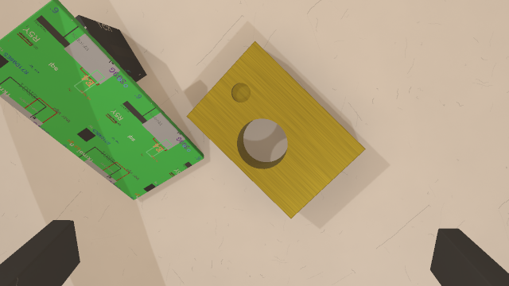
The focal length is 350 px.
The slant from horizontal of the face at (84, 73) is 34 degrees.
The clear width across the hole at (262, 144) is 39 millimetres.
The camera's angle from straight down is 11 degrees.
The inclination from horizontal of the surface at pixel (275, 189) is 0 degrees.
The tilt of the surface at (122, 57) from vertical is 0 degrees.
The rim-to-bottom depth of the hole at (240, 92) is 4 millimetres.
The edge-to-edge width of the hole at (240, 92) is 15 millimetres.
